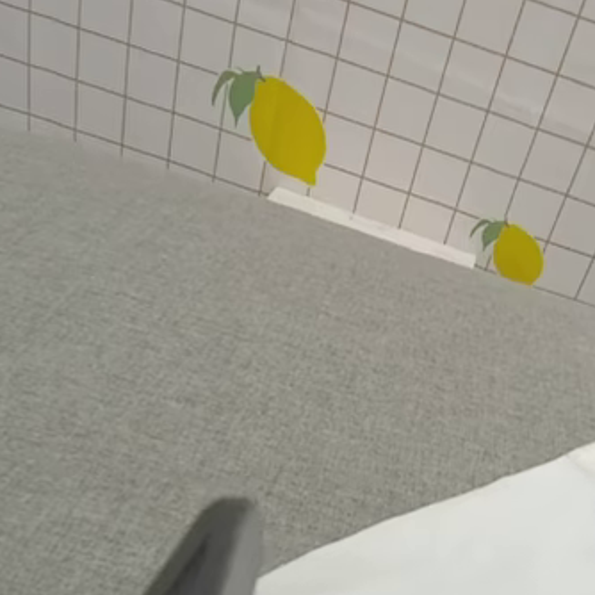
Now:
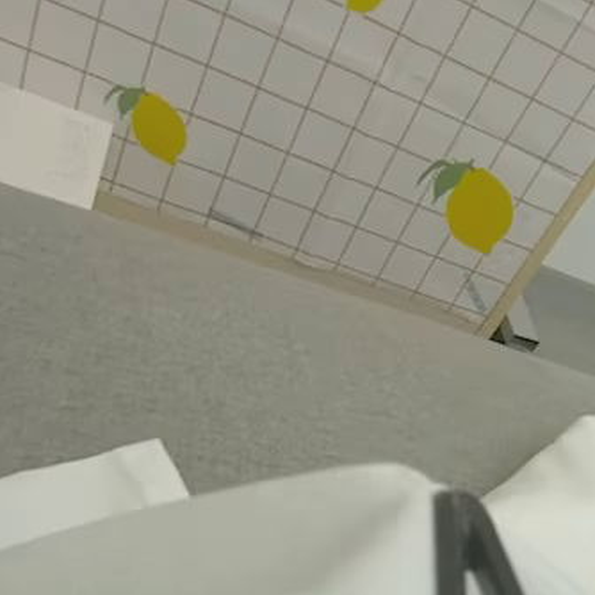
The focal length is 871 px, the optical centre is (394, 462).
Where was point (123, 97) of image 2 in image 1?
[487, 230]
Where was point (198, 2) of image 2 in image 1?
[562, 136]
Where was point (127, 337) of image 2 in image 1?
[559, 365]
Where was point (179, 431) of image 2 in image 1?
out of view
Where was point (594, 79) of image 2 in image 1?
out of view
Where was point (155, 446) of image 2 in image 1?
out of view
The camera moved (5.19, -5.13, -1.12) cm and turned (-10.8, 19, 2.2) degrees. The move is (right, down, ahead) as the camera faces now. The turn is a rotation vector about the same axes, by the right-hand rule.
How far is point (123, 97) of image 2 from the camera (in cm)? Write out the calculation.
In image 1: (487, 230)
Lens distortion: small
With the camera's turn undone = (487, 230) rotated by (10.8, -19, -2.2) degrees = (176, 35)
Shift in y = 35 − 97 = -62 px
Pixels from centre = 35 − 462 = -427 px
Depth = (focal length × move down − pixels from centre × move ahead) ÷ shift = (871 × (-5.13) − (-427) × (-1.12)) ÷ (-62) = (-4468.23 − 478.24) ÷ (-62) = -4946.47 ÷ (-62) = 79.8 cm
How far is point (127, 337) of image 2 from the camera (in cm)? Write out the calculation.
In image 1: (559, 365)
Lens distortion: small
With the camera's turn undone = (559, 365) rotated by (10.8, -19, -2.2) degrees = (260, 192)
Shift in y = 192 − 337 = -145 px
Pixels from centre = 192 − 462 = -270 px
Depth = (focal length × move down − pixels from centre × move ahead) ÷ shift = (871 × (-5.13) − (-270) × (-1.12)) ÷ (-145) = (-4468.23 − 302.4) ÷ (-145) = -4770.63 ÷ (-145) = 32.9 cm
